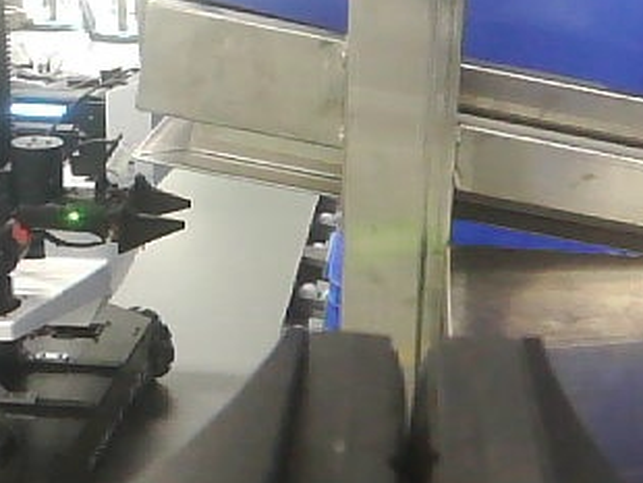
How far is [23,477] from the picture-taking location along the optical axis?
1346 millimetres

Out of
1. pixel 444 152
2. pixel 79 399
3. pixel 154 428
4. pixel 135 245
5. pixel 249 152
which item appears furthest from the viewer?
pixel 154 428

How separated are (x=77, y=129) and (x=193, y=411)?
57.3 cm

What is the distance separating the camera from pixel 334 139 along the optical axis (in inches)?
24.15

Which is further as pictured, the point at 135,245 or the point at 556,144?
the point at 135,245

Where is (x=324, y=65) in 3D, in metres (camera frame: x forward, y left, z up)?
(0.596, -0.002, 0.104)

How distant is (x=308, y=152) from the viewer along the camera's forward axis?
62.2 cm

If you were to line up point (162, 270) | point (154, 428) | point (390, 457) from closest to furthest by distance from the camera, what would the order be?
point (390, 457), point (154, 428), point (162, 270)

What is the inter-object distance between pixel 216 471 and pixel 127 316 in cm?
170.2

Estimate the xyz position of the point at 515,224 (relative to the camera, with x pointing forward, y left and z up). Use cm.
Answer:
(60.2, -11.5, 1.0)

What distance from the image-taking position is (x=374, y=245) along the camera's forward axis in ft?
1.91

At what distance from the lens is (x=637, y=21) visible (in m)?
0.65

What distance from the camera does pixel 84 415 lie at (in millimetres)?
1497

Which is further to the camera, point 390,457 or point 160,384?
point 160,384

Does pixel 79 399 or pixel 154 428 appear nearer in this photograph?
pixel 79 399

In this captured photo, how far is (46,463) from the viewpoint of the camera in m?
1.38

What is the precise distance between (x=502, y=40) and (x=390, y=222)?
166mm

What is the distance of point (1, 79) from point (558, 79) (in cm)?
82.1

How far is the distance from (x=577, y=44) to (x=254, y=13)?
213mm

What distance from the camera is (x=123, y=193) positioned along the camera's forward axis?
4.024 ft

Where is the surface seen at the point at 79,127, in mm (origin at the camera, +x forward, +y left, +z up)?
(1383, 321, 154)

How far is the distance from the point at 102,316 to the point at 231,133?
1.17 metres

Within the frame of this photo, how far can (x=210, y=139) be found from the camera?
63.1 centimetres
